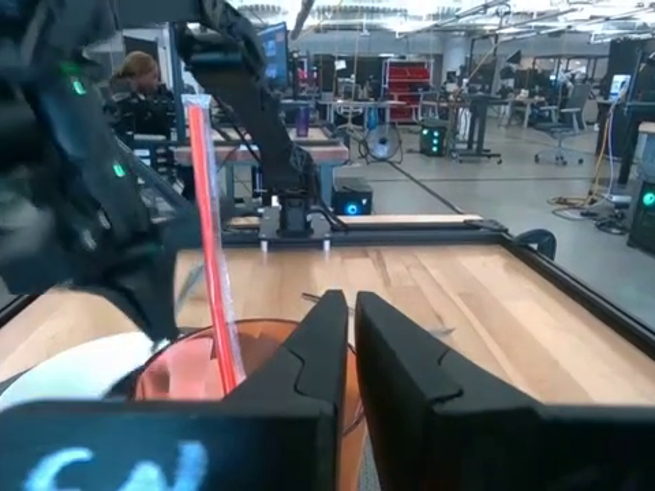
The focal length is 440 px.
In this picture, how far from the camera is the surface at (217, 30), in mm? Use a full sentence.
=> Measured from the camera, the surface at (217, 30) is 450 millimeters away.
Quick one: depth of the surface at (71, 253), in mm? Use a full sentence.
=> The surface at (71, 253) is at a depth of 252 millimeters.
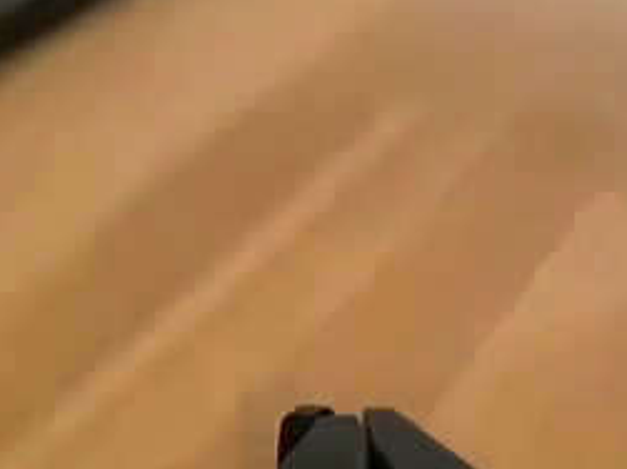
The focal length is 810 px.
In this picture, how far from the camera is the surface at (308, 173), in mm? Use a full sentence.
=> Measured from the camera, the surface at (308, 173) is 344 millimeters away.
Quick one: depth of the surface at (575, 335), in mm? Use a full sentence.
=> The surface at (575, 335) is at a depth of 296 millimeters.
